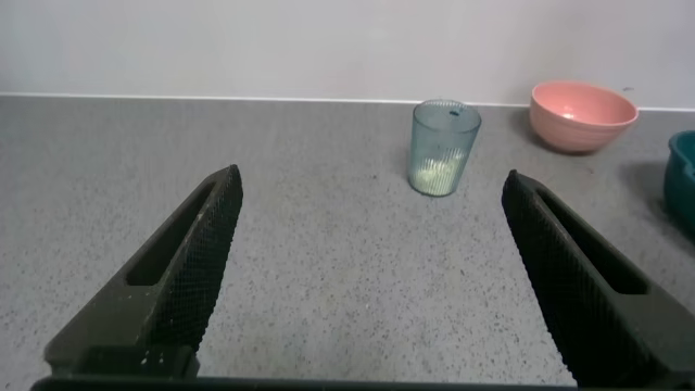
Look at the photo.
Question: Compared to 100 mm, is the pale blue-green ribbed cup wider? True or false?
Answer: False

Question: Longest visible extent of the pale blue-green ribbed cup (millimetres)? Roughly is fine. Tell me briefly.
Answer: I'd say 128 mm.

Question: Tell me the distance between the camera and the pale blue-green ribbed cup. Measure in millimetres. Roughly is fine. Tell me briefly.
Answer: Close to 478 mm.

